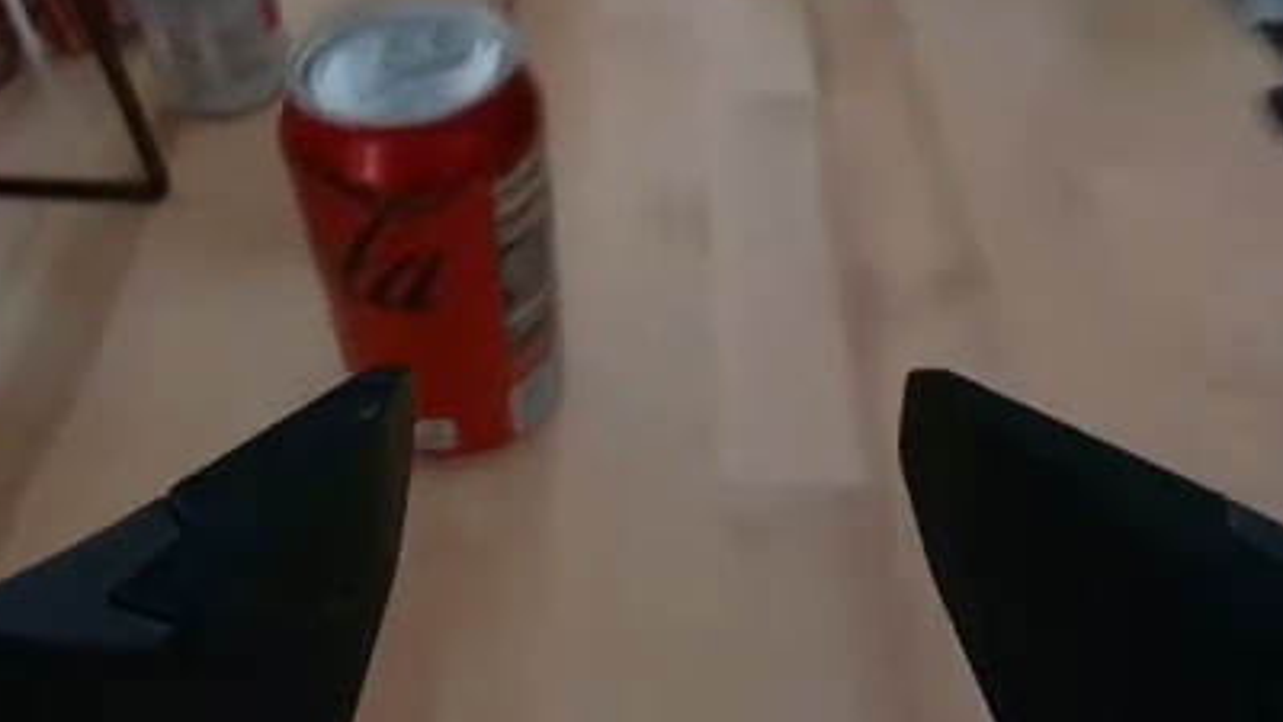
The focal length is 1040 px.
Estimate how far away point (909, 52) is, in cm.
44.8
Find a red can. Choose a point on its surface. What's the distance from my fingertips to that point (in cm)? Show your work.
Where the fingertips would meet: at (668, 423), depth ~ 11.0 cm
Red can: at (412, 117), depth ~ 22.7 cm
Forward = object depth - fingertip depth = 22.7 - 11.0 = 11.7 cm
Right of the fingertips ~ -4.5 cm
Down from the fingertips ~ -4.6 cm
Total distance = sqrt(forward**2 + right**2 + down**2) = sqrt(11.7**2 + (-4.5)**2 + (-4.6)**2) = 13.4 cm
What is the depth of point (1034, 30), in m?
0.456
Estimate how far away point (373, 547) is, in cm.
9.1
